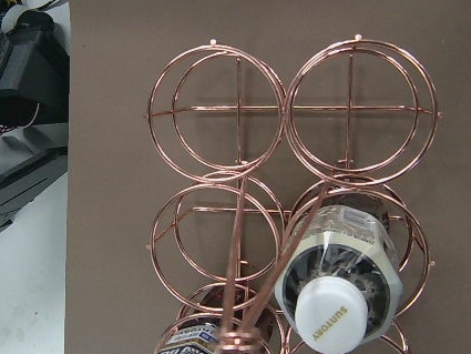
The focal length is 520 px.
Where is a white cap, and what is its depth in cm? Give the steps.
Location: (333, 307)
Opposite edges: (295, 315), (367, 315)
Size in the image = 367 - 295 = 72 px
True size ≈ 3.4 cm
Depth = focal length * true size / size in the image = 520 * 3.4 / 72 = 24.6 cm
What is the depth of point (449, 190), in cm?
40.8
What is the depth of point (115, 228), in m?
0.474
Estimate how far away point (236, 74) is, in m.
0.437
